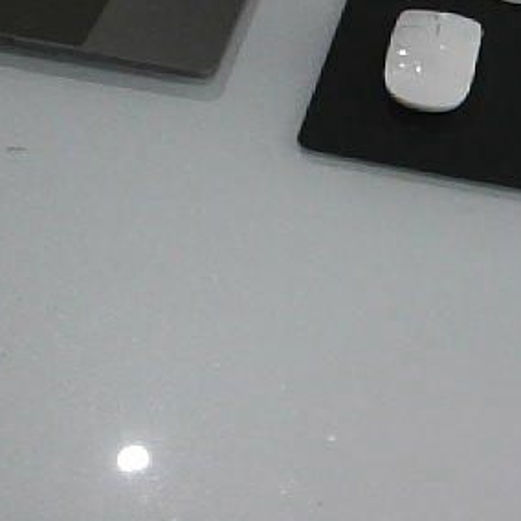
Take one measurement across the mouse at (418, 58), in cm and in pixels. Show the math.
Physical size ≈ 5.7 cm
Edges: (388, 52), (474, 69)
Size in pixels = √((474 − 388)² + (69 − 52)²) = 88 px
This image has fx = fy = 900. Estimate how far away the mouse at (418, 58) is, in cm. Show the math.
Depth = focal length × physical size ÷ size in pixels = 900 × 5.7 ÷ 88 = 58.3 cm
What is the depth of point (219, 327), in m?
0.461
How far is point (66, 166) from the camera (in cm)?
52.1
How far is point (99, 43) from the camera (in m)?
0.580
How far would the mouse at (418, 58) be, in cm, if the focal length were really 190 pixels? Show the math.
Depth = focal length × physical size ÷ size in pixels = 190 × 5.7 ÷ 88 = 12.3 cm
